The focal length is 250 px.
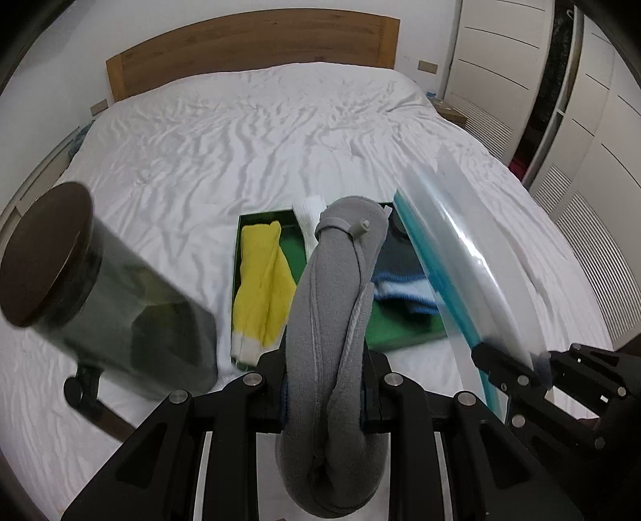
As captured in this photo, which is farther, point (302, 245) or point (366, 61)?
point (366, 61)

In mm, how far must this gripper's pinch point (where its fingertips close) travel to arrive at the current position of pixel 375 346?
130

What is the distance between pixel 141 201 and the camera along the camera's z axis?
1.255ft

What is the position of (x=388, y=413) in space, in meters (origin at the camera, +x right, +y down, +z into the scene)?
(0.021, 0.045, 0.066)

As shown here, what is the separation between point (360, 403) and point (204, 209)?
0.39 metres

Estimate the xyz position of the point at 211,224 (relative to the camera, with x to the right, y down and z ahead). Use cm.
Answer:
(-16.9, -7.0, 34.8)

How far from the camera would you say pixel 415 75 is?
48.91 inches

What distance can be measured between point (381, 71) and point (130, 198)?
1.11 m

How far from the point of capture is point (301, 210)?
0.33 metres

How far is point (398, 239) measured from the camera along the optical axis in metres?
0.30

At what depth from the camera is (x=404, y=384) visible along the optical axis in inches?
2.89

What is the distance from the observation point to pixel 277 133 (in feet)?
1.80

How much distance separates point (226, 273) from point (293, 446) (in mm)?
268

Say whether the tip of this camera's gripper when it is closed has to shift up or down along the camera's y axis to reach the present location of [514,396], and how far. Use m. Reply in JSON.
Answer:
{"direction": "down", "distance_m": 0.031}

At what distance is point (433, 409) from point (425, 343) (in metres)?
0.21

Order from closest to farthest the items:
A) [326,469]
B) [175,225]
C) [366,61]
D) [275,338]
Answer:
[326,469] < [275,338] < [175,225] < [366,61]

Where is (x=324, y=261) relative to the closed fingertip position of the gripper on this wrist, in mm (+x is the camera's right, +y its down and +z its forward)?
(1, -38, -33)

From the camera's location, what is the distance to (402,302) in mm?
288

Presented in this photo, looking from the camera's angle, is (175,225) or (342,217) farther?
(175,225)

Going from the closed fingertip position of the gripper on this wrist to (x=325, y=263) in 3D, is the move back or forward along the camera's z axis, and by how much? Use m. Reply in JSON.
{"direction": "back", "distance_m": 0.033}

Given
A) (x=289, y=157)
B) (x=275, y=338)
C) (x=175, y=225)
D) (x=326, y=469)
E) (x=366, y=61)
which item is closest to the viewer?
(x=326, y=469)

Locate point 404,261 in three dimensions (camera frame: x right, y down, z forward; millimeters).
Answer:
(98, -10, 280)

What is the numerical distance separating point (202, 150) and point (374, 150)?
410mm

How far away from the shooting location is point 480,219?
0.13m

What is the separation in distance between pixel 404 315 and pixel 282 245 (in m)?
0.19

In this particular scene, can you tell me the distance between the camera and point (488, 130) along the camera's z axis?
110.9 cm

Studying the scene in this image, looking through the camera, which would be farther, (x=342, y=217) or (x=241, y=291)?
(x=241, y=291)
